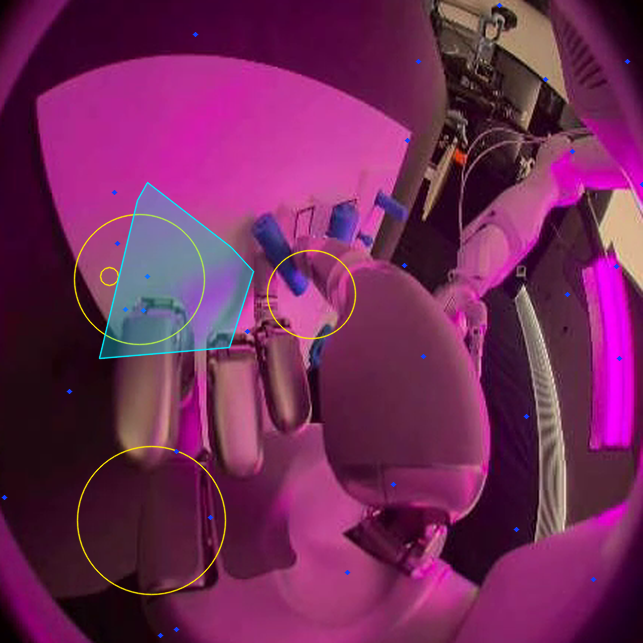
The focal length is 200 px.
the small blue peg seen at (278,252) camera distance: 12 centimetres.
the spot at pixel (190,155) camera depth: 6 centimetres.
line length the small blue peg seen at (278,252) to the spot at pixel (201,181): 6 centimetres.
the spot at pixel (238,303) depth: 13 centimetres.
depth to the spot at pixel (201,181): 7 centimetres.
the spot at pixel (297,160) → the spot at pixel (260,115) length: 4 centimetres.
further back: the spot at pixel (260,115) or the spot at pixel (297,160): The spot at pixel (297,160).
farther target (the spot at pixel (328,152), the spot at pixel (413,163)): The spot at pixel (413,163).
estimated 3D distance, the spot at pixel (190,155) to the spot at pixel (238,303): 9 centimetres.
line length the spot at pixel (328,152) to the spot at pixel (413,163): 35 centimetres.
